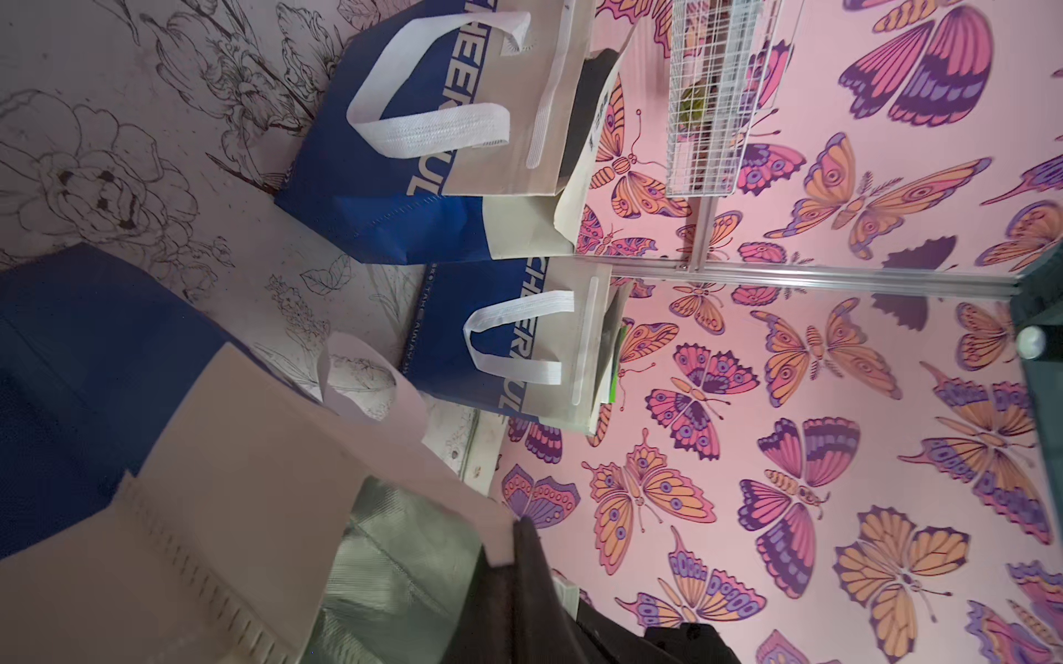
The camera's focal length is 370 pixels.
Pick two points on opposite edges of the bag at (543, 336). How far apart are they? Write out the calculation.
Actual span: about 28.7 cm
Endpoints: (418, 305), (616, 355)
Apparent span = sqrt((616 - 418)^2 + (355 - 305)^2) = 204 px
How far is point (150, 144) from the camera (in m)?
0.26
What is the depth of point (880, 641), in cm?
56.8
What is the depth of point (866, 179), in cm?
60.9
